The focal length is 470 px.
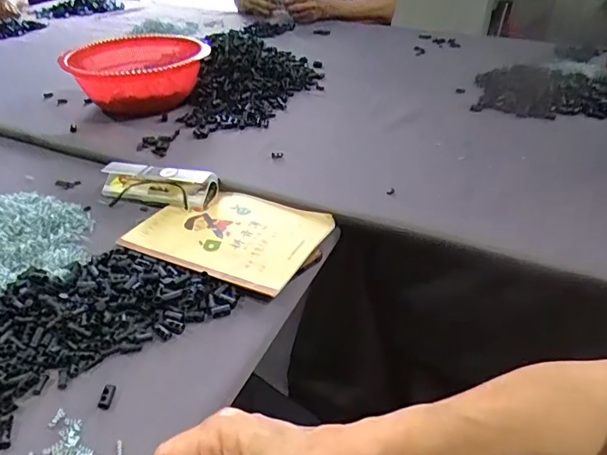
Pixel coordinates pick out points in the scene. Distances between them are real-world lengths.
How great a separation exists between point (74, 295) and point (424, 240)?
0.37 meters

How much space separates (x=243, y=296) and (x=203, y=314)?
0.04m

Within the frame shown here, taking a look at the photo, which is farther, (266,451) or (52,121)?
(52,121)

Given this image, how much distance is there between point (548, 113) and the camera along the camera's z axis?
79.5cm

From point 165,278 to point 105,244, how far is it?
0.11 metres

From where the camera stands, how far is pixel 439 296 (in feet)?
1.85

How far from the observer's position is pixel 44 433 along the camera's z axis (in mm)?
353

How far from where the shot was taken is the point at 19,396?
1.237ft

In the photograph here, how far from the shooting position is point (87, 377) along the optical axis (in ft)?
1.29

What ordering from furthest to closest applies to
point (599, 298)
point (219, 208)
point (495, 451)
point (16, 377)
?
point (219, 208) > point (599, 298) > point (16, 377) > point (495, 451)

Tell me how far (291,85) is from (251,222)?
0.44 m

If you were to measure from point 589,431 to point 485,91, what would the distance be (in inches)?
27.62

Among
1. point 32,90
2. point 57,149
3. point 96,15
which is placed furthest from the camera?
point 96,15

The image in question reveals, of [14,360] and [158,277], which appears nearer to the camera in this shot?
[14,360]

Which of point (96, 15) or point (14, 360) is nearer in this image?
point (14, 360)

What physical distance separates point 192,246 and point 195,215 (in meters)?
0.06

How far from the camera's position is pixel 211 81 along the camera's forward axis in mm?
861

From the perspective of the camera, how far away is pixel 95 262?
0.50 meters

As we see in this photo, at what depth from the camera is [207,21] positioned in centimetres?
140.9

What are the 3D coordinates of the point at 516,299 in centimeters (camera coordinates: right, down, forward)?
(22.9, 7.7, 50.1)

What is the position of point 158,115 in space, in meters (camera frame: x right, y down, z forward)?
(-0.252, -0.195, 0.811)

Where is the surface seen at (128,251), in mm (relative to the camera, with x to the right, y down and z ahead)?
(-196, 26, 521)

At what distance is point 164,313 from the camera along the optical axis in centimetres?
44.3
